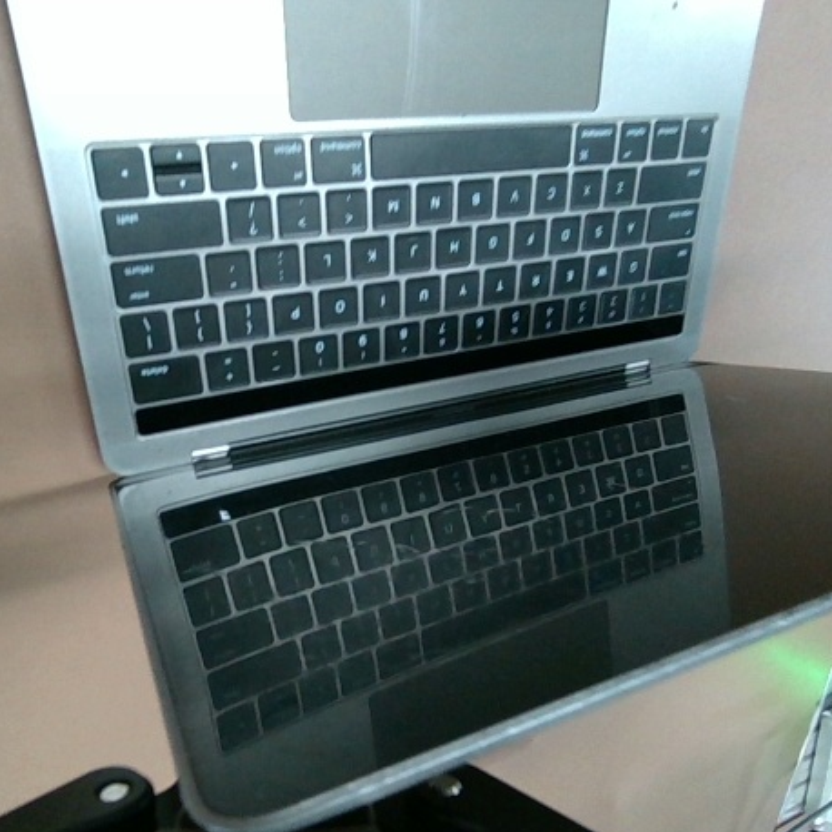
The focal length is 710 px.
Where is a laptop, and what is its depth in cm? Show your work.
Location: (387, 246)
Edge pixels: (95, 420), (707, 420)
Size in the image = 707 - 95 = 612 px
Actual size ~ 23.6 cm
Depth = focal length * actual size / size in the image = 710 * 23.6 / 612 = 27.4 cm
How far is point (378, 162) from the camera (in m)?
0.27
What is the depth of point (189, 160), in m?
0.24
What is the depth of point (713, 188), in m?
0.34
